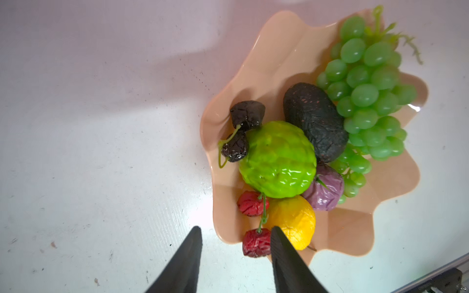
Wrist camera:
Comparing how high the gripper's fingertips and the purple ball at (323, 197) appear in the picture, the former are lower.
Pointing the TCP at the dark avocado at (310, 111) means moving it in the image up.
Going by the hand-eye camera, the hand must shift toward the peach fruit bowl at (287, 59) up.
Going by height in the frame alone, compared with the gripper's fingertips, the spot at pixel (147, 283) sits lower.
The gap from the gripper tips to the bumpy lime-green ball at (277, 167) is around 7cm.
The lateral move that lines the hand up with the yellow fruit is 6cm right.
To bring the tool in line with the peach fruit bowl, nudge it right.
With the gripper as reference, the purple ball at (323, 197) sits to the right.
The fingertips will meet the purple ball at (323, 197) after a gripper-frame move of 10cm right, 4cm down and 7cm forward.
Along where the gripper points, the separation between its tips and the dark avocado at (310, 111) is 10cm.
